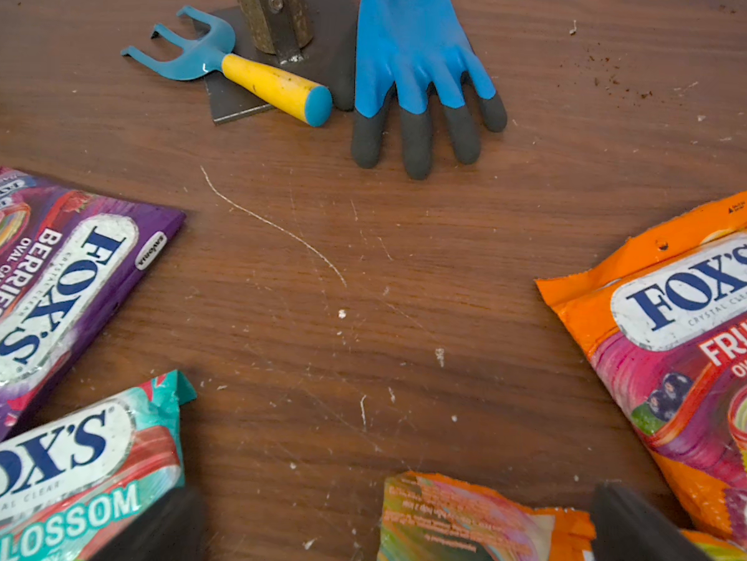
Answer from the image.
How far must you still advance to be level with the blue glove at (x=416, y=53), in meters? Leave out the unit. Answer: 0.285
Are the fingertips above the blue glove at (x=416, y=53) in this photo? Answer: no
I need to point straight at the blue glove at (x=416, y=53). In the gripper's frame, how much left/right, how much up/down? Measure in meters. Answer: 0.025 to the right and 0.085 up
